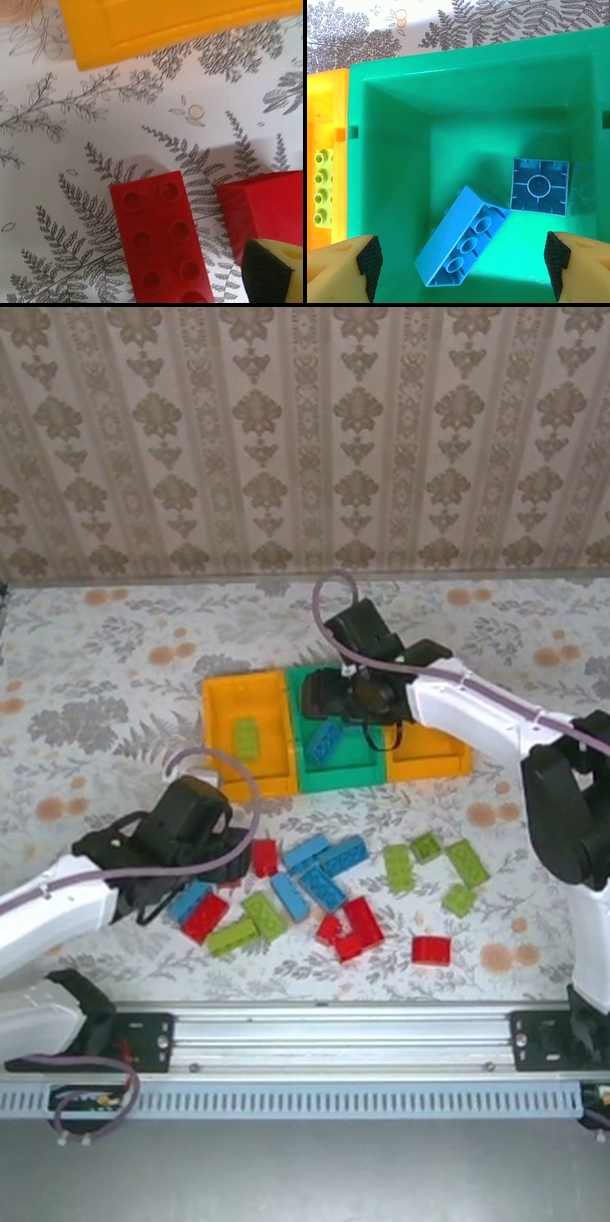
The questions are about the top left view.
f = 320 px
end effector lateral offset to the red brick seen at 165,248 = 2 centimetres right
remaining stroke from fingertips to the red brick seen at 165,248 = 3 centimetres
